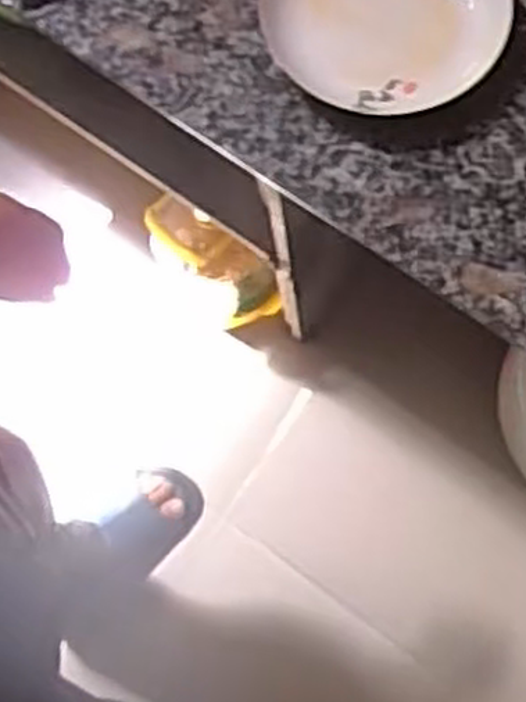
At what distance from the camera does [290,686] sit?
4.568ft

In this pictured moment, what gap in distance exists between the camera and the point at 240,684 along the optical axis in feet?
4.59

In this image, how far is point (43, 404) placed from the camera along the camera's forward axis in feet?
4.67

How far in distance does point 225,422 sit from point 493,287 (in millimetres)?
780

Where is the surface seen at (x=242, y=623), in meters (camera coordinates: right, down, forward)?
(-0.023, 0.347, 1.404)

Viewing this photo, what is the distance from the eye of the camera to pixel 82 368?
56.69 inches

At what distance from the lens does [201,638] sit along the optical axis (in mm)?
1406

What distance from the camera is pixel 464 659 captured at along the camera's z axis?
4.444 ft

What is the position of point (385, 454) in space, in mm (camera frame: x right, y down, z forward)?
(168, 138, 1430)

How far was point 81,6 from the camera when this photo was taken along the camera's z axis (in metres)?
0.76

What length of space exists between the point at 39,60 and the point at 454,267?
0.63 metres

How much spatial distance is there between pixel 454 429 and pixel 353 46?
2.569 ft

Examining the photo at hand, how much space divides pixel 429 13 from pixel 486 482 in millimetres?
805

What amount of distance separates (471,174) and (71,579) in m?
0.87

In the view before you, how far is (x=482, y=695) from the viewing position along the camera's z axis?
1.34 metres

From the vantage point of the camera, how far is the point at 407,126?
2.367 ft

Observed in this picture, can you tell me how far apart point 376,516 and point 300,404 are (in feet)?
0.59

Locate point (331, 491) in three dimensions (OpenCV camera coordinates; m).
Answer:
(0.094, 0.186, 1.430)
